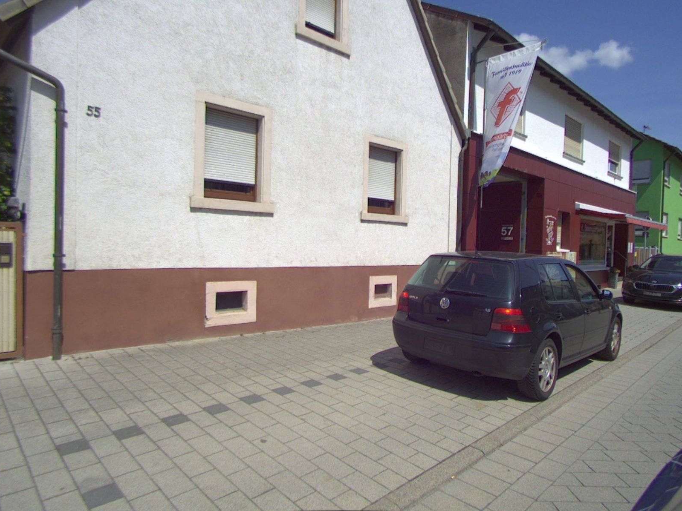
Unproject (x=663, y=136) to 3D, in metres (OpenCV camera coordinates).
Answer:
(17.88, -6.37, 23.28)

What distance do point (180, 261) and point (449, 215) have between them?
6.08 m

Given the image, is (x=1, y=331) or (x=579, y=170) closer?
(x=1, y=331)

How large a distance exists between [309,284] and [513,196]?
880cm

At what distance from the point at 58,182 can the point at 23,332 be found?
65.4 inches

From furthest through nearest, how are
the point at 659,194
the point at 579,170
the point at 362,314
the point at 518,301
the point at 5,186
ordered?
the point at 659,194 → the point at 579,170 → the point at 362,314 → the point at 5,186 → the point at 518,301

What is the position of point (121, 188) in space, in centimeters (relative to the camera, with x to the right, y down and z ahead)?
(-272, -81, 526)

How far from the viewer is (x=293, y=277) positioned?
22.7 feet

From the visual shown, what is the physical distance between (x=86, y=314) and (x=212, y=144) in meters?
2.73

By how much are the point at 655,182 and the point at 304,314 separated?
25.4 meters

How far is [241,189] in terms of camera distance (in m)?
6.64

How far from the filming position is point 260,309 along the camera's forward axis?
21.4 ft

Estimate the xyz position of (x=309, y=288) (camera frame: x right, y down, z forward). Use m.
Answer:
(-0.53, 0.54, 7.09)

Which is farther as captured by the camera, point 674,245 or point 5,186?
point 674,245

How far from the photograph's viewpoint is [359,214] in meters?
7.77

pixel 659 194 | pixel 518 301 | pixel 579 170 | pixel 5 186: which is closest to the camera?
pixel 518 301

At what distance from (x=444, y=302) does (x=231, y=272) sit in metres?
3.24

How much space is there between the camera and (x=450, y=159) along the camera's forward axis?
9.50 m

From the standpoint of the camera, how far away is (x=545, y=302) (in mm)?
4214

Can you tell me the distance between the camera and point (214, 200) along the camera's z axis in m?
5.94

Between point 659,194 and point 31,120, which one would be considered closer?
point 31,120

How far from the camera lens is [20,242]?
4686 millimetres

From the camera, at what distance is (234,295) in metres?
6.41
